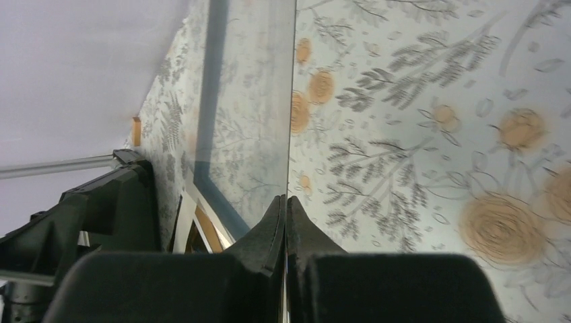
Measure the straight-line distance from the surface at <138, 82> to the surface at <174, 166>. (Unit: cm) approximately 19.6 centimeters
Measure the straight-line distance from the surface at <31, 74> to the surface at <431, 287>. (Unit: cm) approximately 64.3 centimeters
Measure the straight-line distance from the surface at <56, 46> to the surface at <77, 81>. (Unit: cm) approximately 11.1 centimeters
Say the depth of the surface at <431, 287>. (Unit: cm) approximately 3.0 centimeters
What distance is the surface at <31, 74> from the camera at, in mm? approximately 473 millimeters
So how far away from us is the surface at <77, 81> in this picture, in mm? approximately 532 millimeters
